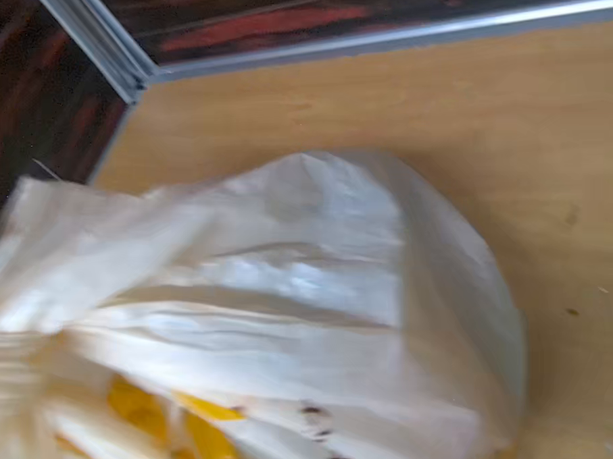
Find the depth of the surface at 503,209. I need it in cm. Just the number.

35.5

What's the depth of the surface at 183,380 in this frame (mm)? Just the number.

150

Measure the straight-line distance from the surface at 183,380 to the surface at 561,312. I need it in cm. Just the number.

25.5

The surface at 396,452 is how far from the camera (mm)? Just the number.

159

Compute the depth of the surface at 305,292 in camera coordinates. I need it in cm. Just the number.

16.8

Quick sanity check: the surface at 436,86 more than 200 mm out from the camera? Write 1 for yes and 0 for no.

1

